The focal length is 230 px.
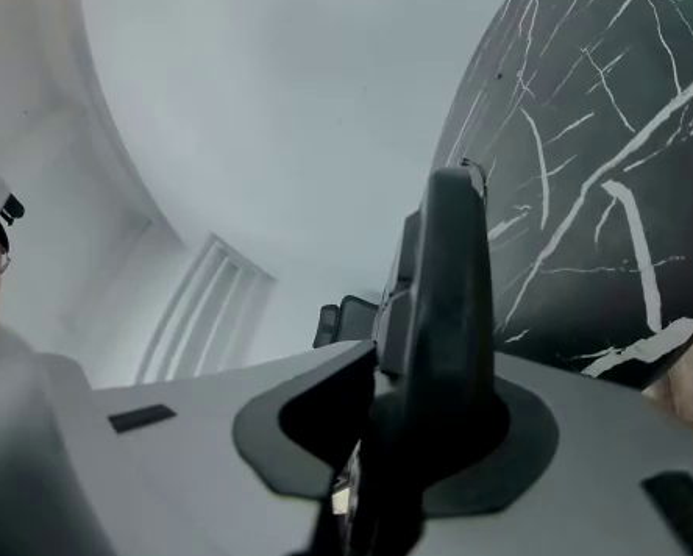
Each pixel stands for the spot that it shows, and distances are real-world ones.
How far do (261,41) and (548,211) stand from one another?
3.043 ft

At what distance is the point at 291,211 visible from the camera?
125.5 centimetres

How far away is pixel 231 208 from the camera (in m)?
1.375

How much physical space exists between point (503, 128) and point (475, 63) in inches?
14.58

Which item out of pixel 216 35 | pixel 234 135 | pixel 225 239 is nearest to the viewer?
pixel 216 35

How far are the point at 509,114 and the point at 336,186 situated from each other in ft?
2.820

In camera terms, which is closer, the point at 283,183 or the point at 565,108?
the point at 565,108

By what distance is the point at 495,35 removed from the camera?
263 mm

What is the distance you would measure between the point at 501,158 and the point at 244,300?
7.033 ft

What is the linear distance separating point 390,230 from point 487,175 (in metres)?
0.911

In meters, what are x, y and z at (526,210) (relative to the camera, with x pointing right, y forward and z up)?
(0.181, 0.188, 0.063)

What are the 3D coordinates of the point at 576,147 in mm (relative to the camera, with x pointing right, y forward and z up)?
(188, 117, 100)

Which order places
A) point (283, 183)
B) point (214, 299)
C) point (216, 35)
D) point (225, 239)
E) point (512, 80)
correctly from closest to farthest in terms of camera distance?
point (512, 80) < point (216, 35) < point (283, 183) < point (225, 239) < point (214, 299)

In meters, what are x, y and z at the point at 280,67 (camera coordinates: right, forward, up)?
(-0.261, 0.606, 0.679)

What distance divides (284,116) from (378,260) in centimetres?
96.7

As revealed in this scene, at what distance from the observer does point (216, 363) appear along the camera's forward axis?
73.27 inches

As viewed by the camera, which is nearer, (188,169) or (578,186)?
(578,186)

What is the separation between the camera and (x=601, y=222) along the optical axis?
0.326 feet

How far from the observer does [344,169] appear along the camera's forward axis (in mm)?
926

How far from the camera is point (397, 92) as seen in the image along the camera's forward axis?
0.589 meters

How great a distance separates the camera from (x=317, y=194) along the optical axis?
1.094 m

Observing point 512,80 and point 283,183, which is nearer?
point 512,80

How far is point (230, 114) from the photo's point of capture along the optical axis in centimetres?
81.1
